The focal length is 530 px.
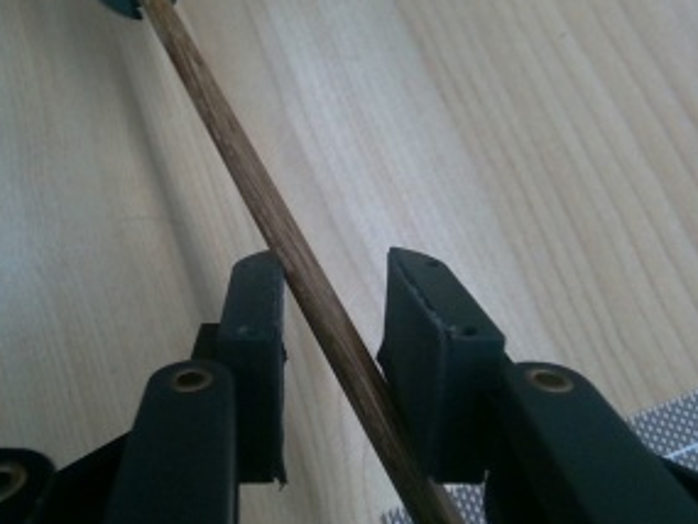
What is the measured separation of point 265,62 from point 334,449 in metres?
0.119

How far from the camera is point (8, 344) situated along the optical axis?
0.443ft

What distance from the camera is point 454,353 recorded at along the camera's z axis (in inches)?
3.04

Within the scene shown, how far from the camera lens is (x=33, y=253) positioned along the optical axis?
14.2cm

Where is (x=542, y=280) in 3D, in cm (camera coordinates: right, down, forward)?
(5.6, 0.5, 16.4)

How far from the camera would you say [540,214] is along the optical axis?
0.553ft

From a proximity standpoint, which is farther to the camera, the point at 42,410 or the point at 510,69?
the point at 510,69

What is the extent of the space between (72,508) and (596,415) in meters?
0.063

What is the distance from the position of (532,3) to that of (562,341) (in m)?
0.113

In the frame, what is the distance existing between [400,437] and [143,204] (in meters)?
0.102

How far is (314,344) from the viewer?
0.149 meters

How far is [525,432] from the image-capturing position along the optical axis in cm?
6.7

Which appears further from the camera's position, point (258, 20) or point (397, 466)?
point (258, 20)

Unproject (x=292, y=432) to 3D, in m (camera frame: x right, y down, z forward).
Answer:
(-0.015, 0.046, 0.142)

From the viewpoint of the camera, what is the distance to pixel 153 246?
14.8cm

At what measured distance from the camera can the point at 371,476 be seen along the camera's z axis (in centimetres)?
14.2

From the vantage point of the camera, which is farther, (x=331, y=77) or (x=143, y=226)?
(x=331, y=77)

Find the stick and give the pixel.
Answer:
(238,131)
